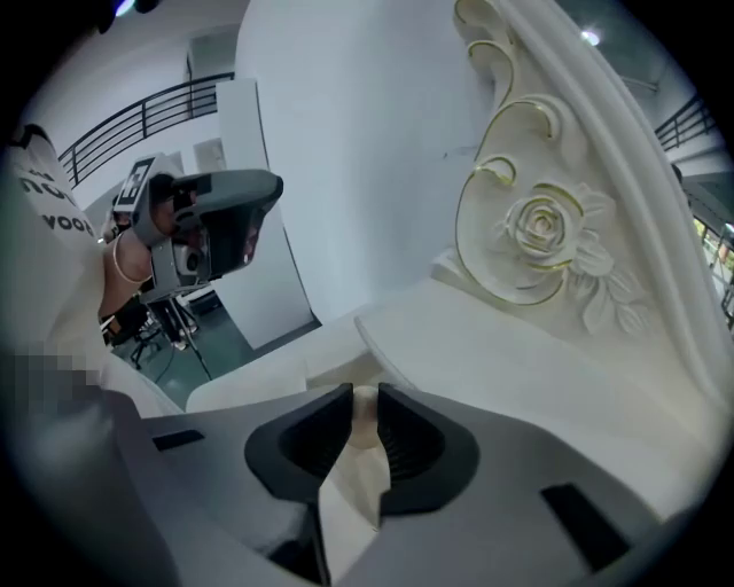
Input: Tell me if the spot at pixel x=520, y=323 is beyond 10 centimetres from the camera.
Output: yes
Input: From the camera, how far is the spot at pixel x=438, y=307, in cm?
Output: 18.9 centimetres from the camera.
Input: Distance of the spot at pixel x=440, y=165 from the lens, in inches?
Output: Looks like 7.3 inches.
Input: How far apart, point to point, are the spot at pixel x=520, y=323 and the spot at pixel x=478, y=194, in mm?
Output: About 138 millimetres apart.
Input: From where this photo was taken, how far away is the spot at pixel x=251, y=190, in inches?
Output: That's 4.9 inches.
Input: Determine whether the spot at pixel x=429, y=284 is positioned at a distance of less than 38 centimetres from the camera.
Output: yes
